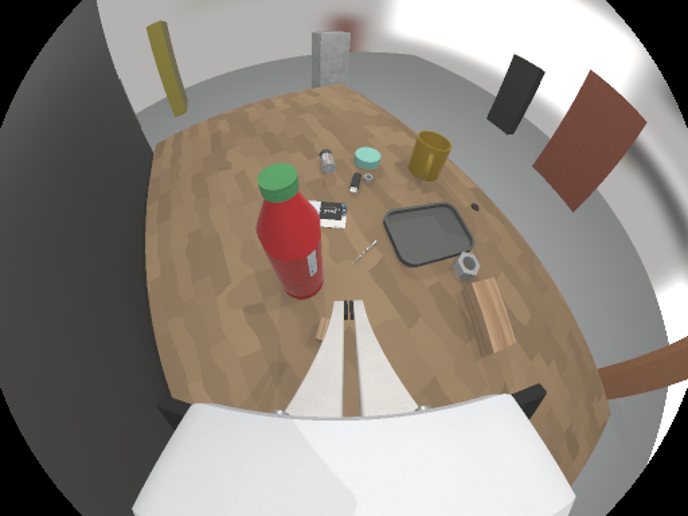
Can you tell if the surface at <339, 186> is more than 730 millimetres away from the camera? (yes/no)
Answer: no
is the camera less than 300 millimetres away from the plug seen at <355, 183>
(yes/no)
Answer: no
Give the depth of the cylinder seen at <367, 157> relative to the camera. Answer in mm. A rough figure will do.
Answer: 427 millimetres from the camera.
More than 110 millimetres between the camera and the block seen at <488, 316>? (yes/no)
Answer: yes
Which sits in front relative to the camera, the surface at <472, 136> or the card seen at <331, 214>?
Answer: I'd say the card seen at <331, 214>.
In terms of distance from the camera, by what margin does the battery seen at <327, 161> exceed the nut seen at <469, 264>? Answer in mm. A rough figure will do.
Answer: Approximately 66 millimetres.
Tell me which of the tray seen at <427, 233> and the surface at <410, 312> is more distant from the lens.
Answer: The tray seen at <427, 233> is further.
